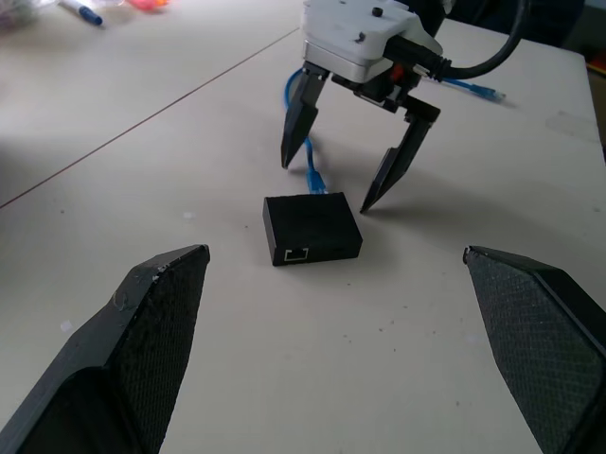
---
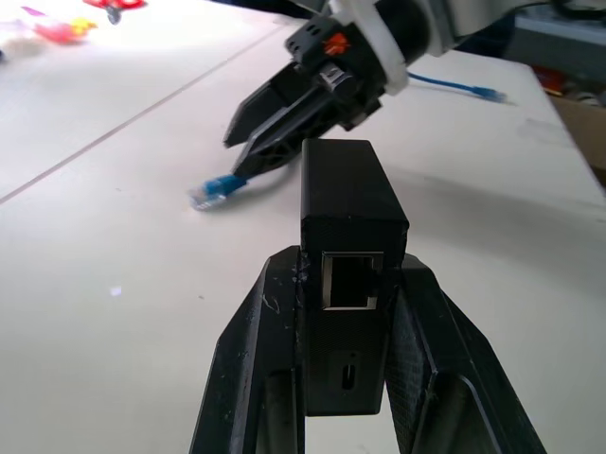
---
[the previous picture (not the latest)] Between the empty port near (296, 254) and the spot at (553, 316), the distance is 17.2 cm.
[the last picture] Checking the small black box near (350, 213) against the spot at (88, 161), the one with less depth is the small black box near (350, 213).
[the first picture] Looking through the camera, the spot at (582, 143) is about 40.6 cm away.
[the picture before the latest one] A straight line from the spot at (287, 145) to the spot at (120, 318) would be 23.3 cm long.
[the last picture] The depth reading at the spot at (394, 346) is 7.6 cm.
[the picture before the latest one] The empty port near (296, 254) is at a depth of 23.1 cm.
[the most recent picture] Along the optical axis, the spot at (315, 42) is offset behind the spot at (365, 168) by 9.2 cm.
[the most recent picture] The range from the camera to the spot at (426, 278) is 7.7 cm.
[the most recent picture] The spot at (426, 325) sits 6.6 cm from the camera.
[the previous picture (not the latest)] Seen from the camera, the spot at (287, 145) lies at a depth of 28.2 cm.
